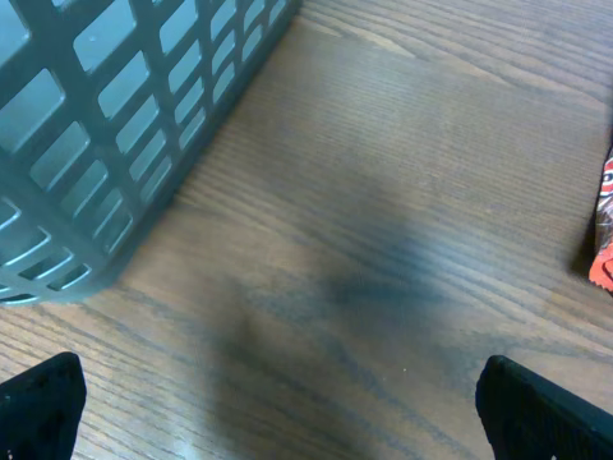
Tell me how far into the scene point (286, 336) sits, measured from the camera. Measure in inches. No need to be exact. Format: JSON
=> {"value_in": 9}
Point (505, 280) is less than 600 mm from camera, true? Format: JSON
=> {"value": true}
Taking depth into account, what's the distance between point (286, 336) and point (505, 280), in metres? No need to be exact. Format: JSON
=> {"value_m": 0.13}
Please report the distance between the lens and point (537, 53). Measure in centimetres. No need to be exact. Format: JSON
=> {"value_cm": 33}
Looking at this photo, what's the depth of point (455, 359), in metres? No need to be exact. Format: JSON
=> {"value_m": 0.23}
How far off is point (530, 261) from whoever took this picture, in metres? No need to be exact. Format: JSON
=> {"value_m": 0.25}
